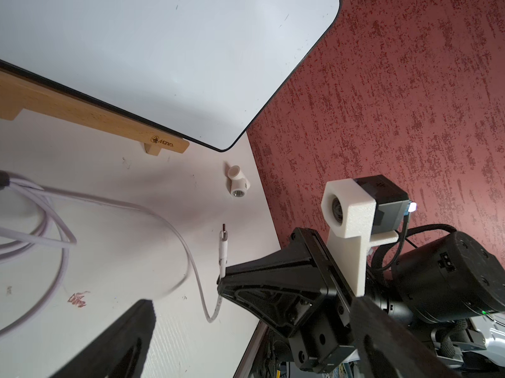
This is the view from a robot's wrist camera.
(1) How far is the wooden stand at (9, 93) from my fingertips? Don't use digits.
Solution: two hundred nineteen millimetres
